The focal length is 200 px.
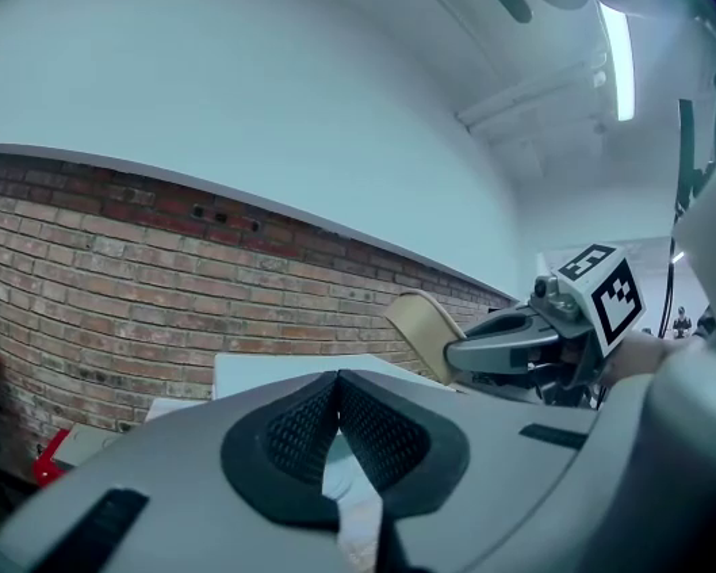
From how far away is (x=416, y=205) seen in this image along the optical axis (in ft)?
3.164

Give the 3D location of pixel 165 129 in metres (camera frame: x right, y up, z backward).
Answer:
(-0.523, 0.438, -0.327)

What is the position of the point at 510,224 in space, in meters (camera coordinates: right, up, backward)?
(1.898, 0.732, -2.194)

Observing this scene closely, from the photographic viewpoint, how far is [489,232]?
1627mm

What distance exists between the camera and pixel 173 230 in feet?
1.564

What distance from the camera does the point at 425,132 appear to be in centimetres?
106.4

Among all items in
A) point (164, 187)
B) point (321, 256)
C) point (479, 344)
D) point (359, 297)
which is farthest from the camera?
point (359, 297)

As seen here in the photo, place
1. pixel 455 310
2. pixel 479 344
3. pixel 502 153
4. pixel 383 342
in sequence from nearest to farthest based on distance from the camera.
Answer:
pixel 479 344
pixel 383 342
pixel 455 310
pixel 502 153

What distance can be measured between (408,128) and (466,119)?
104.0 centimetres

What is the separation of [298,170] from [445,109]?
5.222 feet

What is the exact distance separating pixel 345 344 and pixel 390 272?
0.422 metres

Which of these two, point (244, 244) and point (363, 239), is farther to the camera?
point (363, 239)

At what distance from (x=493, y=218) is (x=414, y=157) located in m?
1.234

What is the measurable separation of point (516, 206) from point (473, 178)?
1.760 m

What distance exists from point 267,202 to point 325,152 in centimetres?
29.8

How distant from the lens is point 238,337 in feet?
2.014

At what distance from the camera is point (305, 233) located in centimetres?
75.6

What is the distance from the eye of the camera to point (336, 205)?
68.2 cm

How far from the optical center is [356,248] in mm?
909

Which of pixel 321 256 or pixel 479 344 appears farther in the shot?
pixel 321 256

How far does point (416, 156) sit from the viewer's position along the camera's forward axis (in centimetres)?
98.4

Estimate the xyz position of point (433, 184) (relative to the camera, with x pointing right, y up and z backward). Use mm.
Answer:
(445, 574, -1077)

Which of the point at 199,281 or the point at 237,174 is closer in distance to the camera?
the point at 237,174
